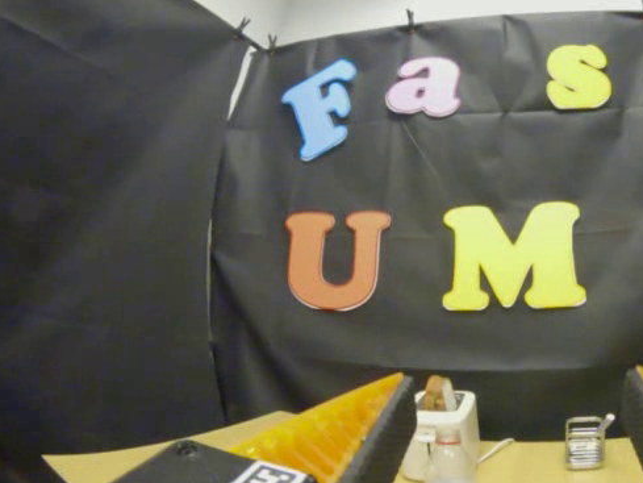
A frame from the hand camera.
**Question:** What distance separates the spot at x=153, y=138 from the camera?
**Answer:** 140.5 centimeters

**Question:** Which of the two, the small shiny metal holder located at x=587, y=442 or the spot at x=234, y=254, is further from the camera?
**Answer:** the spot at x=234, y=254

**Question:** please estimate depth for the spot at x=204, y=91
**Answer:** 159.3 centimeters

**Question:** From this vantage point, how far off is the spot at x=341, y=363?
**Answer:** 114.8 centimeters

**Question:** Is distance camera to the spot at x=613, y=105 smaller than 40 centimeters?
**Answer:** no

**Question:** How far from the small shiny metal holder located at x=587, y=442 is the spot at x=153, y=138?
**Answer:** 154.9 centimeters

